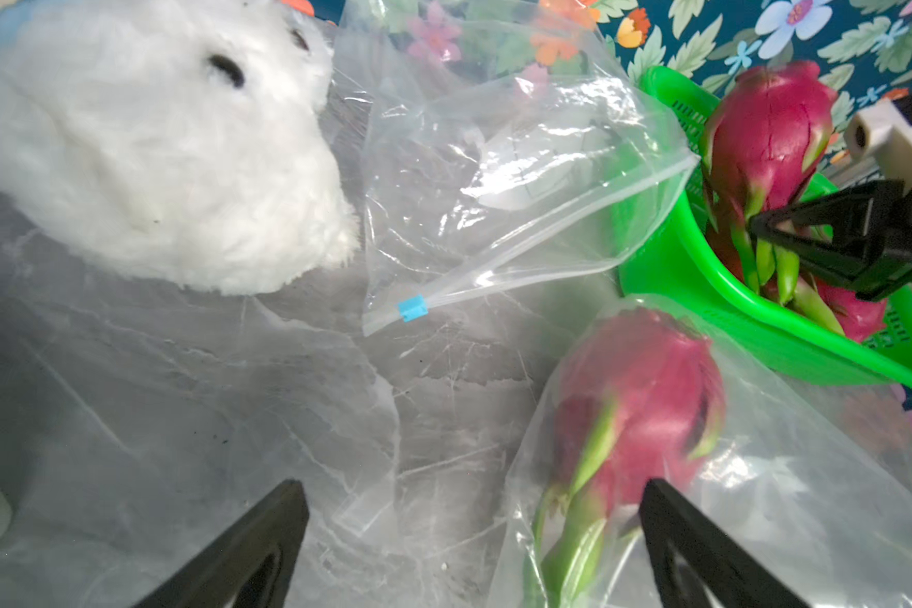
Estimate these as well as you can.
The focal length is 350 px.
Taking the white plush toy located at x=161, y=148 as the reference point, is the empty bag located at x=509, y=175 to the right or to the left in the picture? Right.
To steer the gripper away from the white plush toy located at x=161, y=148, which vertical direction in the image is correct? Down.
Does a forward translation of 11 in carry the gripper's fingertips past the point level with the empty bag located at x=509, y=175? Yes.
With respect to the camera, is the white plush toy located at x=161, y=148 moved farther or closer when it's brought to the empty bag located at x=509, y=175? Farther.
